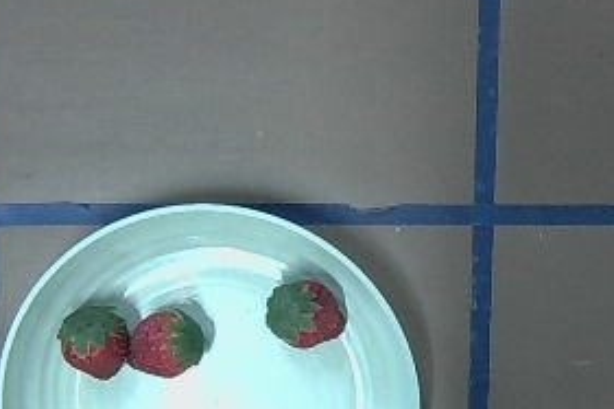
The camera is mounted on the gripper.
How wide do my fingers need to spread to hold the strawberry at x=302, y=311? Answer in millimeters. 34 millimeters
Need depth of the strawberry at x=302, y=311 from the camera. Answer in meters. 0.462 meters
